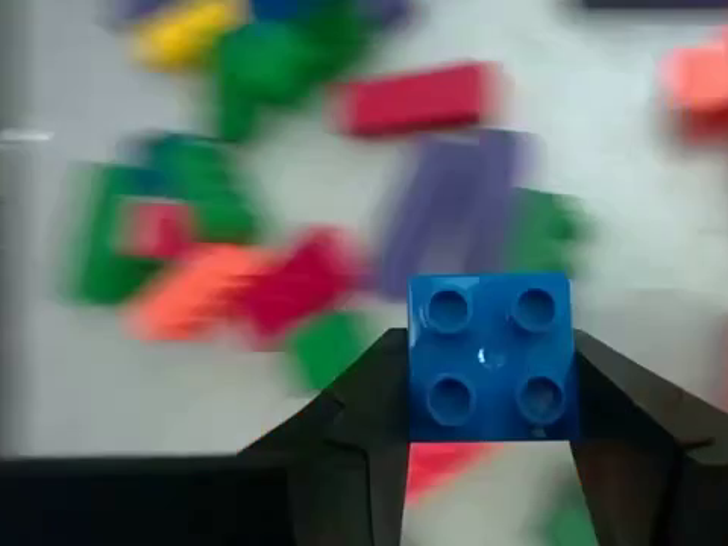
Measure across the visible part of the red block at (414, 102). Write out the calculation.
Real size: about 2.8 cm
Edge pixels: (410, 72), (419, 129)
Size in the image = sqrt((419 - 410)^2 + (129 - 72)^2) = 58 px
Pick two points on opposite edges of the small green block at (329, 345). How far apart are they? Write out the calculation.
Real size: about 3.3 cm
Edge pixels: (300, 365), (362, 324)
Size in the image = sqrt((362 - 300)^2 + (365 - 324)^2) = 74 px
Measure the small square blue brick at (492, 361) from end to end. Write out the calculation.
Real size: about 2.9 cm
Edge pixels: (491, 274), (494, 439)
Size in the image = sqrt((494 - 491)^2 + (439 - 274)^2) = 165 px
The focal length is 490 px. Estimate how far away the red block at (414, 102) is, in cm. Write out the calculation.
Depth = focal length * real size / size in the image = 490 * 2.8 / 58 = 23.7 cm
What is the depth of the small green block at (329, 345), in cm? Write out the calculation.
Depth = focal length * real size / size in the image = 490 * 3.3 / 74 = 21.9 cm
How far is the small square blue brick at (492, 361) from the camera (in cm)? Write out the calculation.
Depth = focal length * real size / size in the image = 490 * 2.9 / 165 = 8.6 cm
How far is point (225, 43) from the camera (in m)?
0.282
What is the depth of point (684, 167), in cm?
19.5
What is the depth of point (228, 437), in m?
0.272
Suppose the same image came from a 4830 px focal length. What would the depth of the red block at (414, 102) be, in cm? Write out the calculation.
Depth = focal length * real size / size in the image = 4830 * 2.8 / 58 = 233.2 cm
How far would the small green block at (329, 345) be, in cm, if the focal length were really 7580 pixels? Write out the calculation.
Depth = focal length * real size / size in the image = 7580 * 3.3 / 74 = 338.0 cm
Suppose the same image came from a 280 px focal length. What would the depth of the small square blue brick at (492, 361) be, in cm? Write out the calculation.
Depth = focal length * real size / size in the image = 280 * 2.9 / 165 = 4.9 cm
